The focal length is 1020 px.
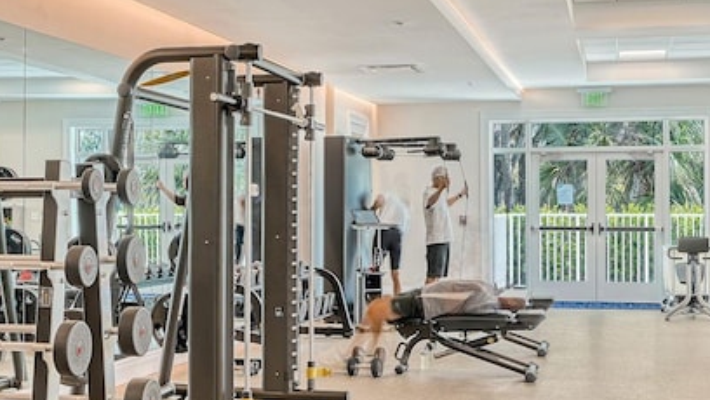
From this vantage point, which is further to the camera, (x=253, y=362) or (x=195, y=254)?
(x=253, y=362)

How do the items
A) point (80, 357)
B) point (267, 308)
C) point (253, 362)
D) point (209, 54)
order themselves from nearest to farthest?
point (80, 357) → point (209, 54) → point (267, 308) → point (253, 362)

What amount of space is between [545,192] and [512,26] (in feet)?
16.7

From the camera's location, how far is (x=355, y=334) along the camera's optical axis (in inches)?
312

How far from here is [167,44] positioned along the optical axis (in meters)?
7.20

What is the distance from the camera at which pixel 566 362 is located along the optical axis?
7581 mm

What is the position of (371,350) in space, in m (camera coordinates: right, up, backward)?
(0.12, -1.07, -7.27)

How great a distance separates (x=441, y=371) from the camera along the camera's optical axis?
7160mm

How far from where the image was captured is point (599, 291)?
12.7 metres

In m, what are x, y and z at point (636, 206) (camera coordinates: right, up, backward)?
(3.47, -0.07, -12.70)

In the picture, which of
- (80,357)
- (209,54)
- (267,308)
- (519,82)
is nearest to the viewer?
(80,357)

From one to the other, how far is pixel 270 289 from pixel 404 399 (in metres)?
1.16

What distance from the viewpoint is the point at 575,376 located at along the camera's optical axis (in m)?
6.95

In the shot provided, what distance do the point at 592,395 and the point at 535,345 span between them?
5.86ft

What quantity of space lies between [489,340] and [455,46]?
8.18 feet

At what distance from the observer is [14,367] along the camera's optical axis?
558cm

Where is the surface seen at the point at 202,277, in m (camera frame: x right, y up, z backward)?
(-0.71, -0.36, -4.75)

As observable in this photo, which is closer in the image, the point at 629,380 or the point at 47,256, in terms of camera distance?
the point at 47,256

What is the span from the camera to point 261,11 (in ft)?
22.5

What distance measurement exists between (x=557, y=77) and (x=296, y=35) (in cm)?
473

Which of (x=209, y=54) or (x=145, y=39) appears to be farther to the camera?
(x=145, y=39)

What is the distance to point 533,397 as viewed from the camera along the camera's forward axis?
20.3 feet

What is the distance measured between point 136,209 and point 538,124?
23.2 feet
